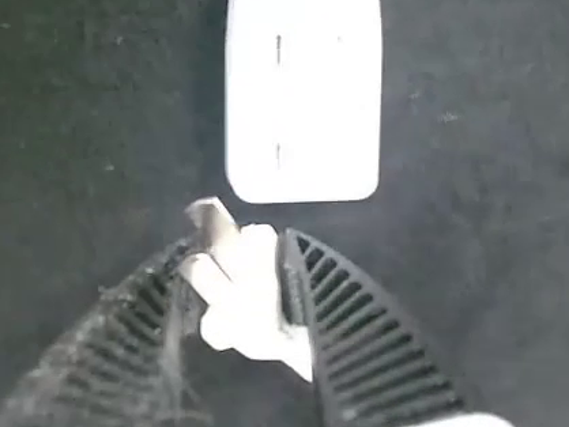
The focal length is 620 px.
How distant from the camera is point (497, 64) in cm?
15.0

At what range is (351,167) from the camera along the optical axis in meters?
0.13

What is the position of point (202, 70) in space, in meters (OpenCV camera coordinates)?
(-0.019, -0.032, 0.137)

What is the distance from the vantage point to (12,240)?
0.14 m

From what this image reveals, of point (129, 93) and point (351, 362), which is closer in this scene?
point (351, 362)

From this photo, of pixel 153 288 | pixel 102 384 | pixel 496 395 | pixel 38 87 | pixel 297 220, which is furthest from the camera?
pixel 496 395

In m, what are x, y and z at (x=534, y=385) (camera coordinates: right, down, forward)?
(0.073, 0.050, 0.186)

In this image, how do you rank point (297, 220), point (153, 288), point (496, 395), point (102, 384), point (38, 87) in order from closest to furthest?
point (102, 384) < point (153, 288) < point (38, 87) < point (297, 220) < point (496, 395)

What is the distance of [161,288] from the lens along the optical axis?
0.11 meters

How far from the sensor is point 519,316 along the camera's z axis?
177mm

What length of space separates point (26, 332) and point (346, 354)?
0.294 ft

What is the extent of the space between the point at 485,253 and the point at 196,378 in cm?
8.3

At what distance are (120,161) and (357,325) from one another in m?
0.07

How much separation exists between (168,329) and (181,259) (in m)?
0.02

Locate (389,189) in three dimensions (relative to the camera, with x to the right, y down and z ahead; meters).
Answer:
(0.027, -0.006, 0.156)

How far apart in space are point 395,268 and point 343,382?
3.06 inches

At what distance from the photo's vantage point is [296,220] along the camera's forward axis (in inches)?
6.06

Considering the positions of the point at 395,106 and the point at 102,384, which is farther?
the point at 395,106

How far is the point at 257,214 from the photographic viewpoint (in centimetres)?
15.1

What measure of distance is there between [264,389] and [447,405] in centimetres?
9.0

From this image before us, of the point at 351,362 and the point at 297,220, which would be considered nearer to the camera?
the point at 351,362

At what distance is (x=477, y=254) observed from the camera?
0.549 ft

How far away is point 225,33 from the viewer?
13.5 centimetres
